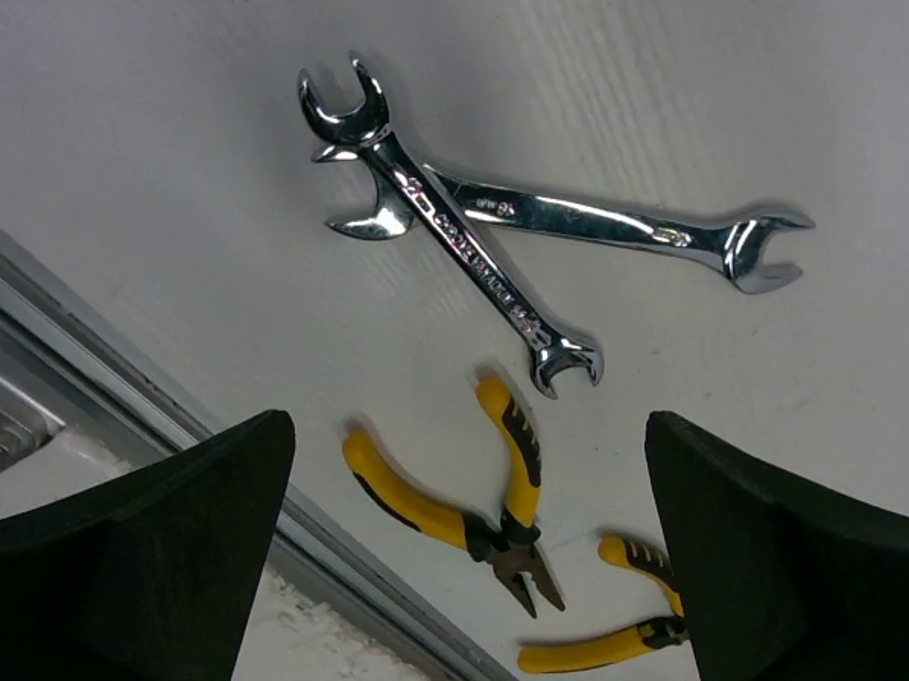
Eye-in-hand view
In a NumPy image array indexed as img[row, col] with row 0 at the top, is the row index of the pliers near <508, 549> smaller than that of the silver wrench near <359, 134>?
[a] yes [b] no
[b]
If a cursor moved straight across the picture from left to right, would it pass the silver wrench near <359, 134> before the pliers near <508, 549>?
[a] no [b] yes
[b]
Drawing a vertical divider line midway between the pliers near <508, 549> and the silver wrench near <359, 134>, which side of it is the pliers near <508, 549> on, right or left?
[a] right [b] left
[a]
